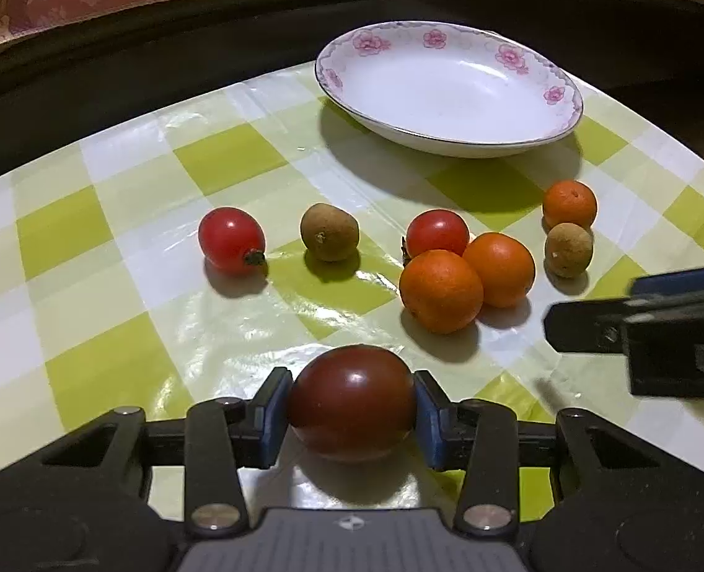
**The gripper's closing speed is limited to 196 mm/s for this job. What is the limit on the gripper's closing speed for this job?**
The gripper's closing speed is limited to 196 mm/s.

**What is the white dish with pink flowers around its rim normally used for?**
Holding or serving food

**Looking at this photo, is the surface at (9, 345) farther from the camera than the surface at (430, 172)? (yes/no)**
no

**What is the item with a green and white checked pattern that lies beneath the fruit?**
A tablecloth

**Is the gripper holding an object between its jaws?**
Yes, the gripper is holding an object between its jaws.

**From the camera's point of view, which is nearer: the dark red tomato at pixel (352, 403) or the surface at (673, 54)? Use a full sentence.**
Of the dark red tomato at pixel (352, 403) and the surface at (673, 54), the camera is closer to the dark red tomato at pixel (352, 403).

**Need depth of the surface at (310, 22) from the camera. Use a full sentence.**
The scene depth at the surface at (310, 22) is 32.8 cm.

